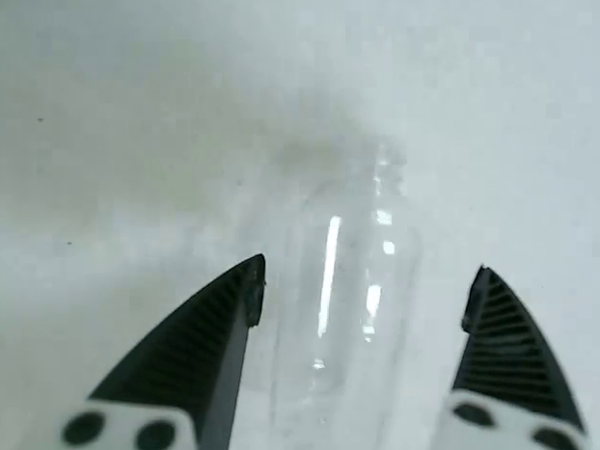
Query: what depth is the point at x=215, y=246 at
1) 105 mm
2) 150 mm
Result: 2)
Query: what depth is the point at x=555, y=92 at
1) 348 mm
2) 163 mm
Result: 2)
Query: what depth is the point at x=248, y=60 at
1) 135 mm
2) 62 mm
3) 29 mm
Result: 1)
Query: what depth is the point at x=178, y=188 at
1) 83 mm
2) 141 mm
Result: 2)
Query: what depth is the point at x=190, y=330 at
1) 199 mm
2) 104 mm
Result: 2)
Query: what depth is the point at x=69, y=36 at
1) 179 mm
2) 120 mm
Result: 2)
